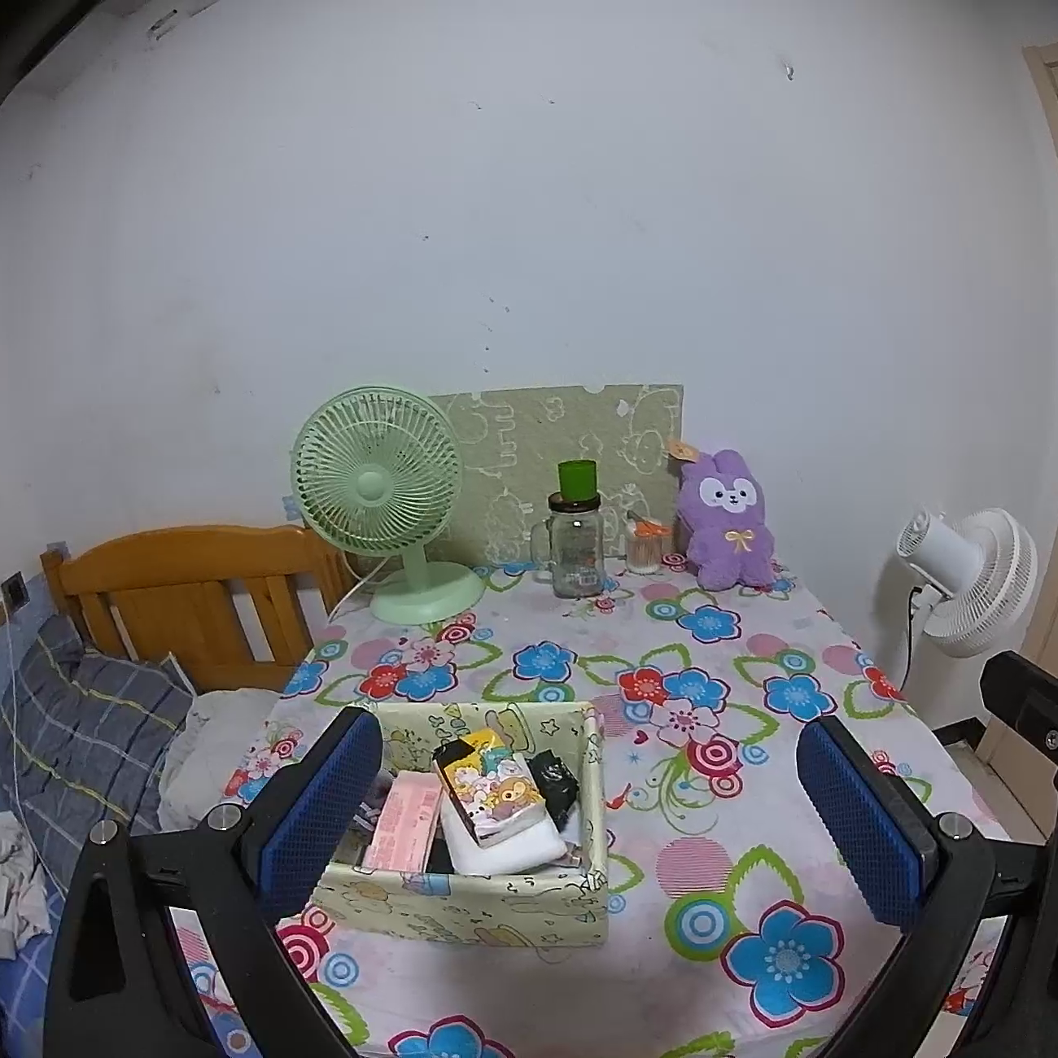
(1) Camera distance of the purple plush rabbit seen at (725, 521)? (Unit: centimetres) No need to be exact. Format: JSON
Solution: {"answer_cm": 70}
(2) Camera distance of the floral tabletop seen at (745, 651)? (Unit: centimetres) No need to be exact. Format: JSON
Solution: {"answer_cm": 57}
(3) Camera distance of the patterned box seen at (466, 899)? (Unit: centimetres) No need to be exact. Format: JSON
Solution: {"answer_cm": 22}
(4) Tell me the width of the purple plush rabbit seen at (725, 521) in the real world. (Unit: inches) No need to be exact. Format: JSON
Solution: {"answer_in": 5}
